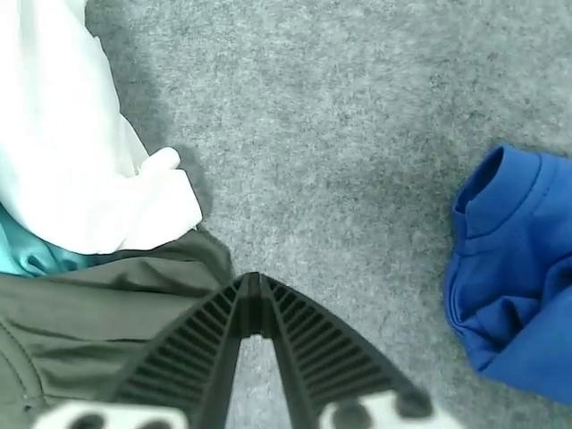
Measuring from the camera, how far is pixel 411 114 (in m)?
0.228

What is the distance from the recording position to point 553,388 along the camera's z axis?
0.601 ft

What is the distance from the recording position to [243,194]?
231 mm

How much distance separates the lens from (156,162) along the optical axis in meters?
0.217

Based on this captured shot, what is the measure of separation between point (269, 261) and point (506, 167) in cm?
12.7

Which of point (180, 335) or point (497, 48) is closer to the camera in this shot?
point (180, 335)

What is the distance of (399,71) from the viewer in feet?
0.756

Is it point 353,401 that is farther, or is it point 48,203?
point 48,203

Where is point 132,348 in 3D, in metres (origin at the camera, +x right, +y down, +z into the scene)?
(-0.073, 0.064, 0.196)

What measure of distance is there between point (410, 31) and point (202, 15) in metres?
0.123

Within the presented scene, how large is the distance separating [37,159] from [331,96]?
0.155m

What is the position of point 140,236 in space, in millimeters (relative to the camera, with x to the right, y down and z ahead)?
(-73, 11, 205)

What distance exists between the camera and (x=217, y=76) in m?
0.239

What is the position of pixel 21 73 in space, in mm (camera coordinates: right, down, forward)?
(-129, -70, 198)

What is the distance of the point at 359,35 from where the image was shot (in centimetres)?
23.4

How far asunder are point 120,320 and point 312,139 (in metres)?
0.138

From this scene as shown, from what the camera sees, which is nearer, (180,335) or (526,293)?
(180,335)

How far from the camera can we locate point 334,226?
22.6 centimetres

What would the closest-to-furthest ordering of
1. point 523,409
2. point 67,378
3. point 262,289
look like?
point 262,289 → point 67,378 → point 523,409

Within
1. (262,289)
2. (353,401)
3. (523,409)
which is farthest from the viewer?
(523,409)

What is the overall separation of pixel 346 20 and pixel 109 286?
0.194m

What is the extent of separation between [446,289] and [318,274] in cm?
6.7

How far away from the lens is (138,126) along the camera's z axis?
0.790 feet
